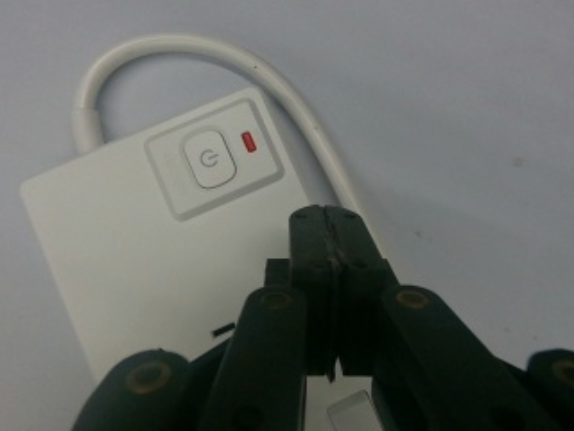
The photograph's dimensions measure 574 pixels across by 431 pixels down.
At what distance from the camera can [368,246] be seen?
0.264 ft

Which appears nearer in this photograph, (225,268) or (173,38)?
(225,268)

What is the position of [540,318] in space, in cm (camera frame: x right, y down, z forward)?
(9.9, 4.0, 15.0)

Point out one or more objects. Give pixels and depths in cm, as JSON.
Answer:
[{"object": "round power button", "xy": [208, 158], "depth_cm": 12.4}, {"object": "lit red lamp", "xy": [250, 140], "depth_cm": 12.5}, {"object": "power strip", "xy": [142, 243], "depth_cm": 12.3}]

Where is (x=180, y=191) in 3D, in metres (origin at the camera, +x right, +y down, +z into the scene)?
(-0.034, -0.008, 0.123)

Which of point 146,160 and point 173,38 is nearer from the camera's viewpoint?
point 146,160

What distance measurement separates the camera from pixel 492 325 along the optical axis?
0.491 ft

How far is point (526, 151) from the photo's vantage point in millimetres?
154

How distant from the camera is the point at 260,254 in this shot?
124 millimetres

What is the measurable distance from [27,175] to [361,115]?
5.14 inches

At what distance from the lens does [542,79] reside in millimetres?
156

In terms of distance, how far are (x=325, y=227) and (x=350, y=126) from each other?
75mm

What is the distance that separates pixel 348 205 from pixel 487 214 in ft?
0.19

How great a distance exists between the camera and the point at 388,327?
2.62 inches

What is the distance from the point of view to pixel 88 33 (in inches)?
6.01

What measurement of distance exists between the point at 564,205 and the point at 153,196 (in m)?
0.16

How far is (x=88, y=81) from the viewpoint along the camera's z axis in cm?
14.2
